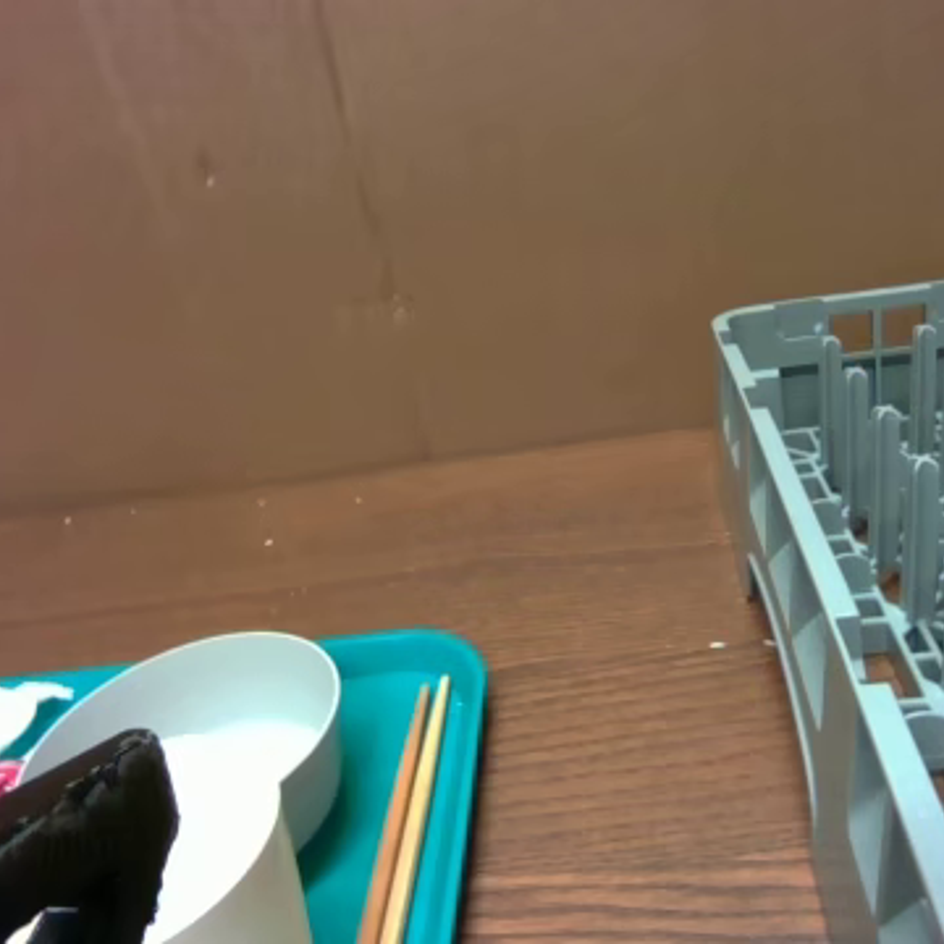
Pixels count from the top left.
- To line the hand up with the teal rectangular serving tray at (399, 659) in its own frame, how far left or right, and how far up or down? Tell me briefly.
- Move the gripper 86 mm left and 184 mm down.
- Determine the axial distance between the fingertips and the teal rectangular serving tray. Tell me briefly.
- The teal rectangular serving tray: 264 mm.
